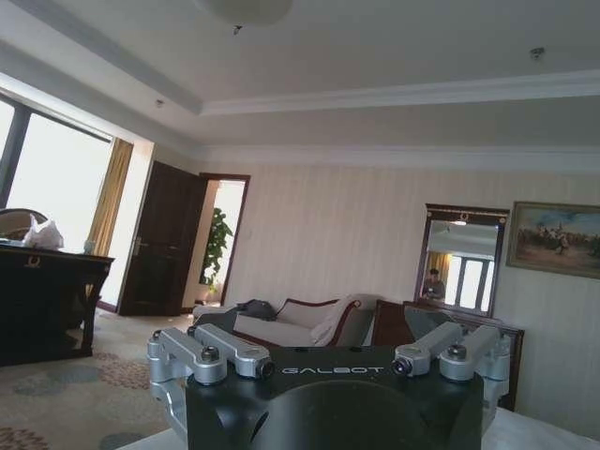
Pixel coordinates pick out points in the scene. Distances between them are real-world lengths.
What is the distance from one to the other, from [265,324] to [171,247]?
205.9 centimetres

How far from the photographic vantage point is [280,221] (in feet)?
14.848

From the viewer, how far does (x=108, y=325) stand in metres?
3.945

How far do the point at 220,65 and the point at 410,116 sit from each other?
5.500 ft

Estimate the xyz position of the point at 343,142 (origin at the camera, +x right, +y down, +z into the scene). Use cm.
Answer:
(47.1, -97.8, 409.2)

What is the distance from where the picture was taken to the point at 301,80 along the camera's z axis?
314.6cm

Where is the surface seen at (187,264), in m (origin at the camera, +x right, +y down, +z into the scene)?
(-1.597, 0.485, 5.164)

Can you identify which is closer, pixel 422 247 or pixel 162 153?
pixel 422 247

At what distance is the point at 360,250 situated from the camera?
3.980 m

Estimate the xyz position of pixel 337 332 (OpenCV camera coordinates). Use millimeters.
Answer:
(318, 880, 3178)

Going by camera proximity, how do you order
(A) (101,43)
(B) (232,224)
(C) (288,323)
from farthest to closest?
1. (B) (232,224)
2. (C) (288,323)
3. (A) (101,43)

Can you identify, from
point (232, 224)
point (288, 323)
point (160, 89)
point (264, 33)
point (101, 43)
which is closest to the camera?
point (264, 33)

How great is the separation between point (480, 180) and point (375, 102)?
1.322 meters

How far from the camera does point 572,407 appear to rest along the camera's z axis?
9.493ft

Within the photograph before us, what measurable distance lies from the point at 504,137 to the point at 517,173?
0.395 metres

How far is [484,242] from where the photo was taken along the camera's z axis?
3.372 meters

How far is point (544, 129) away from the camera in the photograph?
294.9cm

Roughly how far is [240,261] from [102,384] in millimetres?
2396

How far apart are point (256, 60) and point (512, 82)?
191.5cm

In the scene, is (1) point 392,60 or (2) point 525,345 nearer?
(1) point 392,60

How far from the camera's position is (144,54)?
10.423 ft

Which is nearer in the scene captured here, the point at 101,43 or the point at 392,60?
the point at 392,60

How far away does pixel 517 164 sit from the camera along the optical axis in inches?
133.41
